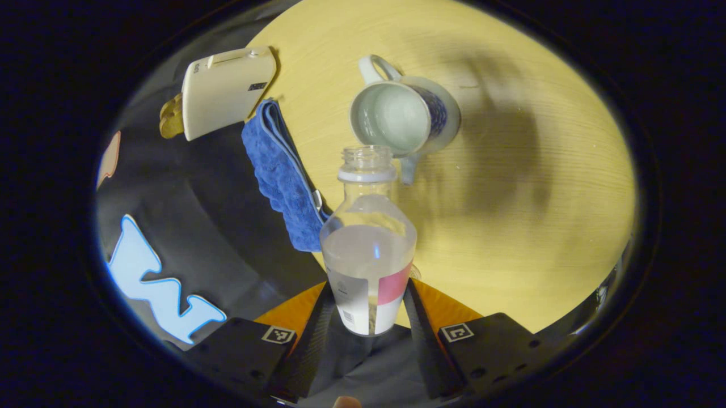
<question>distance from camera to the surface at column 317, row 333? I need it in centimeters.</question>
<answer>7.6 centimeters.</answer>
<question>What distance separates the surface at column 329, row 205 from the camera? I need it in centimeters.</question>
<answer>35.1 centimeters.</answer>
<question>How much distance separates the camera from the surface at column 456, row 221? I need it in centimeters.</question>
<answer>21.5 centimeters.</answer>
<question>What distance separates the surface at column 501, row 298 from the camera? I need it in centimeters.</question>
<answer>22.8 centimeters.</answer>
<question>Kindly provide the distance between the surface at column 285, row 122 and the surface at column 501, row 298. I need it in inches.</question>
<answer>22.2 inches.</answer>
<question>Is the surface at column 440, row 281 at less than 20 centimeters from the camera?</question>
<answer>No.</answer>
